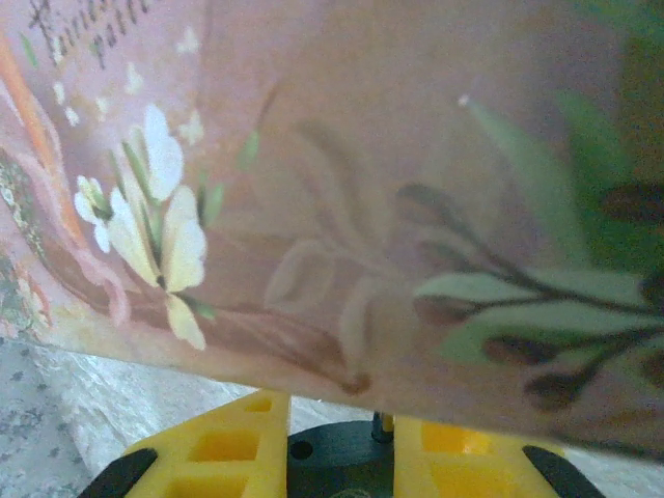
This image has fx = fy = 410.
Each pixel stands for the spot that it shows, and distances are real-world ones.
The vector from the point at column 475, row 441 to the point at column 51, row 366 has a length of 52.8 cm.
The point at column 323, row 420 has a depth from the camera of 7.2 cm.
Relative to the camera, the point at column 352, row 283 sits at a depth of 4.6 cm.
Between the point at column 471, row 54 and the point at column 475, row 441, the one lying at greater depth is the point at column 475, row 441.
